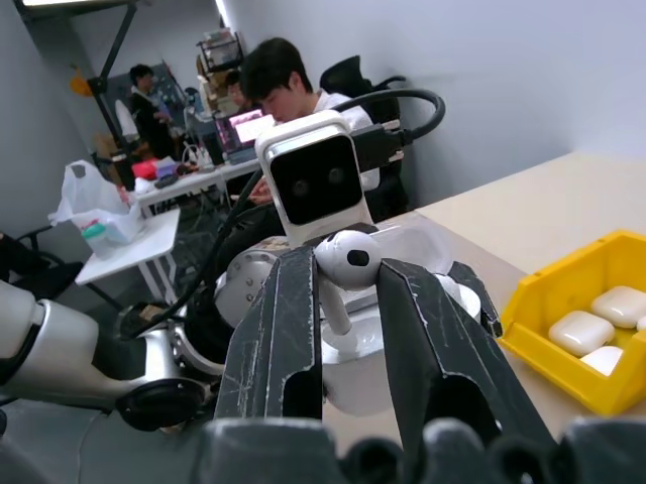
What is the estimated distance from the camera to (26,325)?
255mm

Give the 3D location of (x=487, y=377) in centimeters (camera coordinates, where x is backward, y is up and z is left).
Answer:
(-6.0, -2.1, -2.6)

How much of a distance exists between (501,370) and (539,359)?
0.348 m

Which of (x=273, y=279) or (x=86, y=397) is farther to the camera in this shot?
(x=86, y=397)

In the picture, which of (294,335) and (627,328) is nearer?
(294,335)

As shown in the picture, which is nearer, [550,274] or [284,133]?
[284,133]

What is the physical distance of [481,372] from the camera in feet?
0.200

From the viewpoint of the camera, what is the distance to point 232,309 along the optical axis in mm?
304

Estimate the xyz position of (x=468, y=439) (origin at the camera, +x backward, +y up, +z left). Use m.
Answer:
(-0.050, -0.025, -0.019)

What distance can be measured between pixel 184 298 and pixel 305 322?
25.4cm

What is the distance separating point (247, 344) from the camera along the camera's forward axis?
6.4cm

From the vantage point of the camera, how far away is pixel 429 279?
0.259ft

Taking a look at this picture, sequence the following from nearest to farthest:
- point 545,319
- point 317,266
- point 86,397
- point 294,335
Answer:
point 294,335
point 317,266
point 86,397
point 545,319

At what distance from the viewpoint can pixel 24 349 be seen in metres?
0.253

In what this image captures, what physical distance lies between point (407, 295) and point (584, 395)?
32.9 centimetres

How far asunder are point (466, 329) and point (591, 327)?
0.380 m

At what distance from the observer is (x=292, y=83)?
1.058 m

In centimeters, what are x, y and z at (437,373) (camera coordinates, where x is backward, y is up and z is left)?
(-6.1, -2.0, -1.8)

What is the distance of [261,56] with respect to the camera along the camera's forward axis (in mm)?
1031

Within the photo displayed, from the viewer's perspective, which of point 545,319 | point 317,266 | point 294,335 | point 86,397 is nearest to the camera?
point 294,335

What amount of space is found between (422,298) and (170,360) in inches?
11.80

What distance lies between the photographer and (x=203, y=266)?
0.934ft

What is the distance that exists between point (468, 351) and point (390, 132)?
0.170 metres
